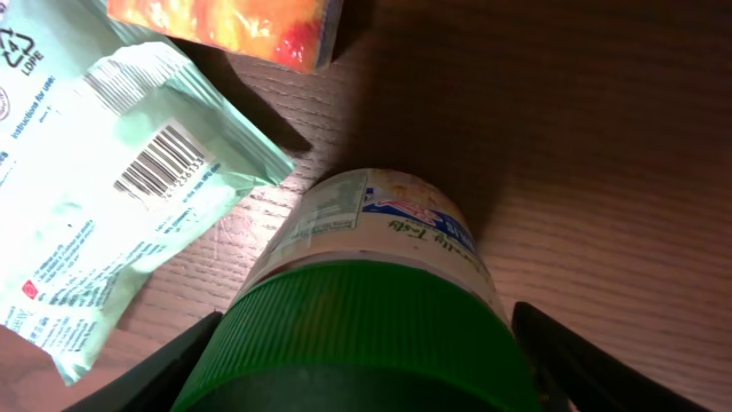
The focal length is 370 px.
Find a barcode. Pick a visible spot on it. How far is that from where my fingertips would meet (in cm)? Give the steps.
Where the fingertips would meet: at (361, 340), depth ≈ 9.5 cm
Barcode: at (172, 159), depth ≈ 10.3 cm
Ahead = object depth − fingertip depth = 10.3 − 9.5 = 0.8 cm
Right of the fingertips ≈ -5.3 cm
Down from the fingertips ≈ -4.7 cm
Straight-line distance = √(ahead² + right² + down²) = √(0.8² + (-5.3)² + (-4.7)²) = 7.1 cm
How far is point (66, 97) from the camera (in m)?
0.10
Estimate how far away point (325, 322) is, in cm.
6.1
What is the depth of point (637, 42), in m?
0.10
